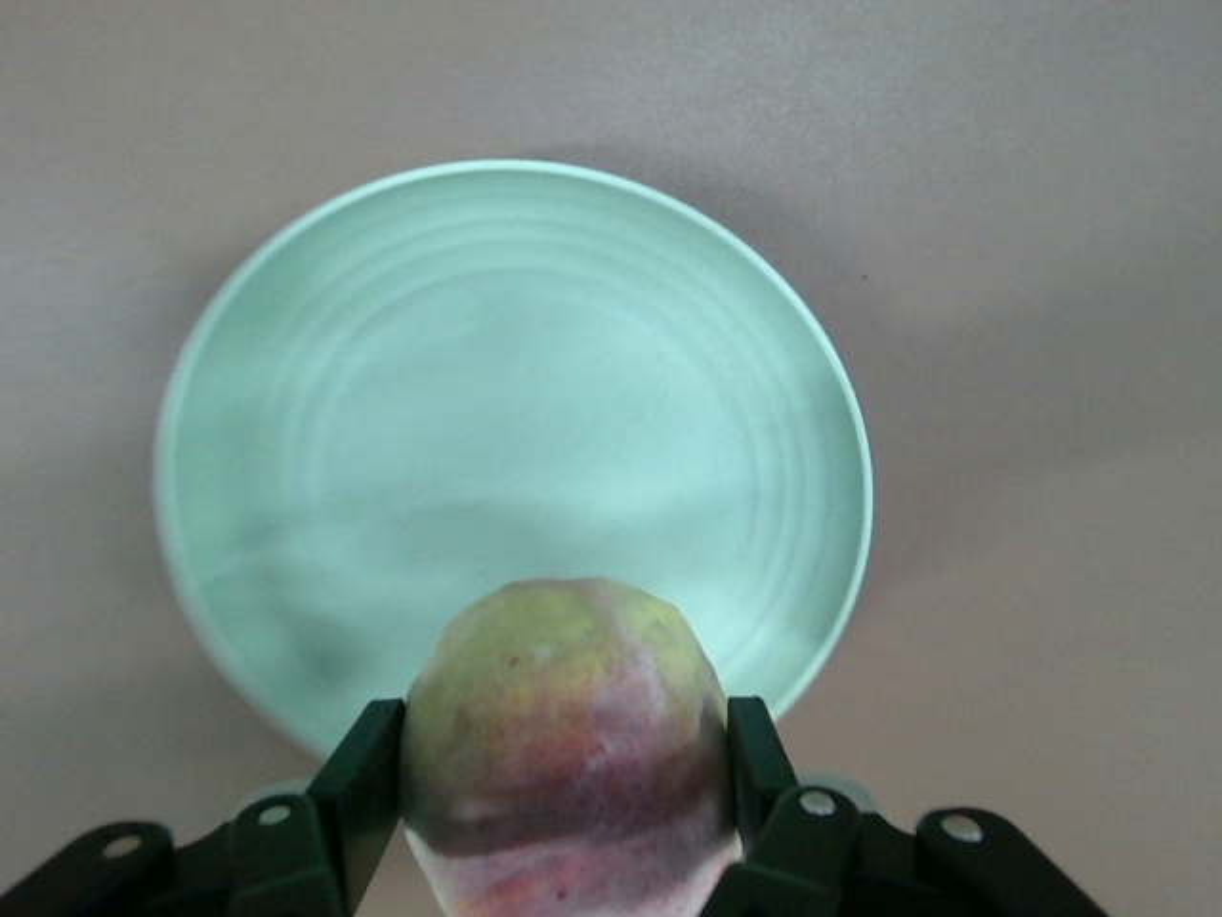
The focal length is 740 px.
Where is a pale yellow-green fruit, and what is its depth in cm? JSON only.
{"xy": [566, 763], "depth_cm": 13.5}
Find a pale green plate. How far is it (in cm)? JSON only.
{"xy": [489, 373], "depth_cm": 24.5}
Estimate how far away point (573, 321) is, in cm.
23.9
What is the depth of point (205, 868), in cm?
10.6
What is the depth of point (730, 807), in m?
0.143
